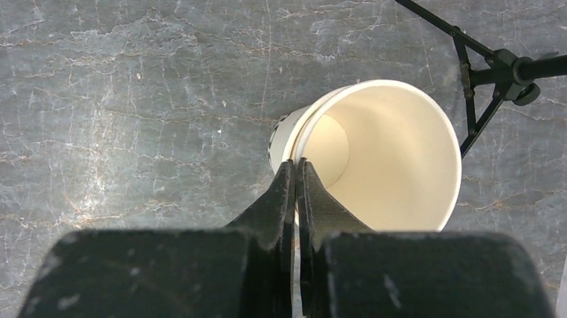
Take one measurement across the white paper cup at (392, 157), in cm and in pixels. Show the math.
Actual span: about 8.6 cm
Edges: (307, 107), (457, 195)
Span in the image = sqrt((457 - 307)^2 + (195 - 107)^2) = 174 px
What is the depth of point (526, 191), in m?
0.36
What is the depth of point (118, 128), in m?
0.28
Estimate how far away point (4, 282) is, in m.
0.27
